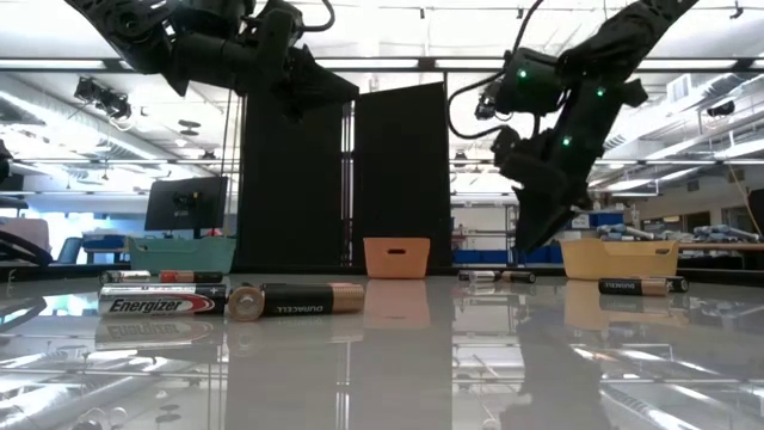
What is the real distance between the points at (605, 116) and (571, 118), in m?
0.034
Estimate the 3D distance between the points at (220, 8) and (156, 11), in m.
0.065
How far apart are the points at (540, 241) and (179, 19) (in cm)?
49.4
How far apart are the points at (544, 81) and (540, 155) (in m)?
0.081
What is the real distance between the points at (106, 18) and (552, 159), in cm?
50.1
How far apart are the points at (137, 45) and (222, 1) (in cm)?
10.5
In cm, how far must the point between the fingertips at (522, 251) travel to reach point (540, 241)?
2.7
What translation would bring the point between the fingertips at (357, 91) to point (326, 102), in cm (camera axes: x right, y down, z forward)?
-3.8, 1.2, 0.3
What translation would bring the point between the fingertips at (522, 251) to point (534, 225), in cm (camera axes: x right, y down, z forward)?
0.1, -3.3, -3.5
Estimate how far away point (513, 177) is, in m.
0.394
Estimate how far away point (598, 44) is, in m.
0.407
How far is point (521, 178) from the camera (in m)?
0.390
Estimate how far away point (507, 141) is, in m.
0.455
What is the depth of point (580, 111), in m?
0.423
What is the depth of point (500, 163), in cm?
47.7
